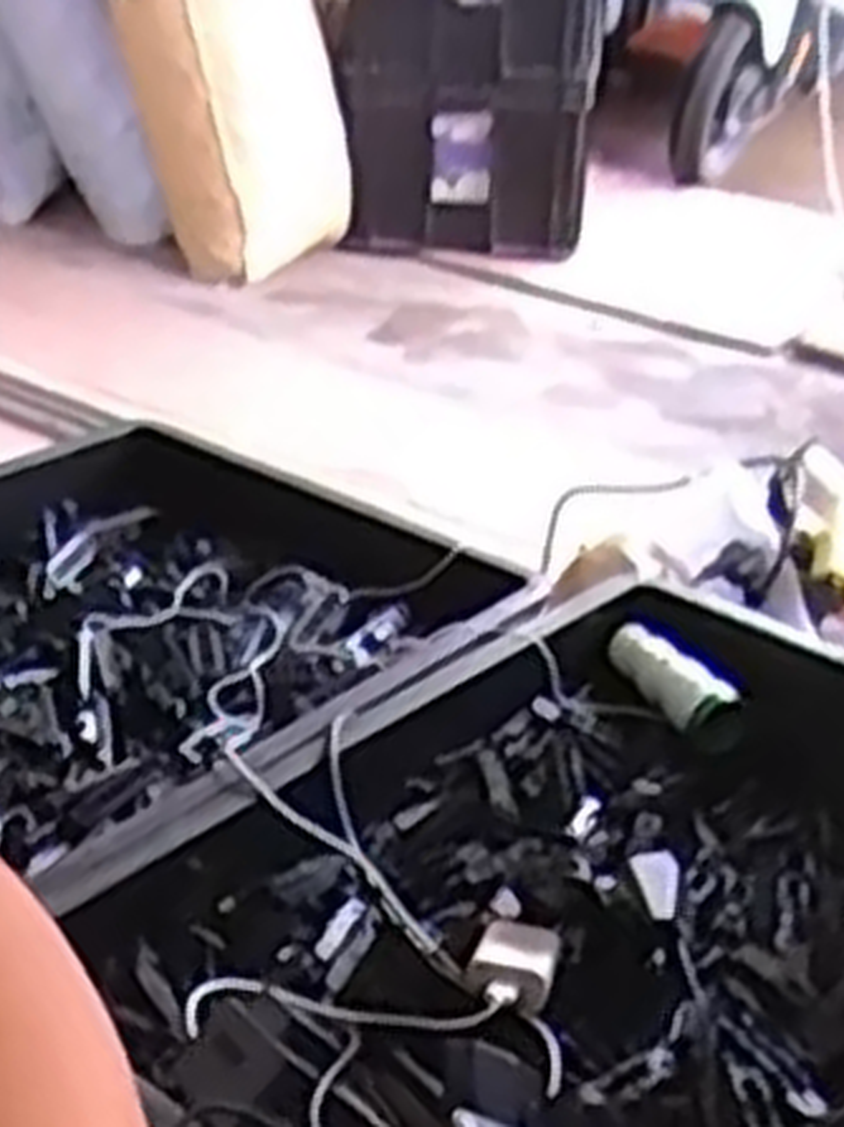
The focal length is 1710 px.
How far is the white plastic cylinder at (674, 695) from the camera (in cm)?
109.4
